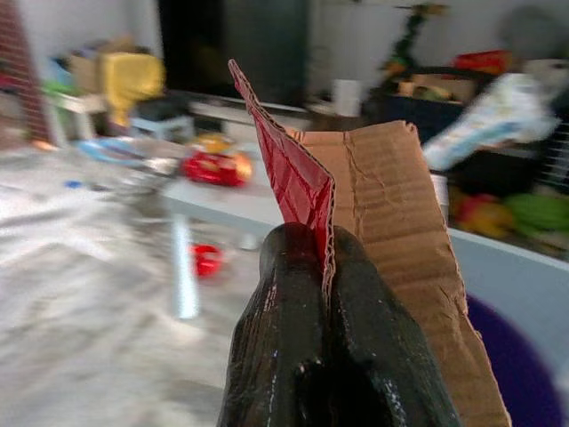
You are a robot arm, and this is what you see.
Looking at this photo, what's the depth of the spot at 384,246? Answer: approx. 128 mm
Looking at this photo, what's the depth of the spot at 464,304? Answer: approx. 106 mm
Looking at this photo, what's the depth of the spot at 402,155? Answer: approx. 149 mm
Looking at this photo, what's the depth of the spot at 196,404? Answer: approx. 945 mm
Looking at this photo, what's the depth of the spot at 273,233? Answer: approx. 103 mm
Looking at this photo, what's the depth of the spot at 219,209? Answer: approx. 935 mm
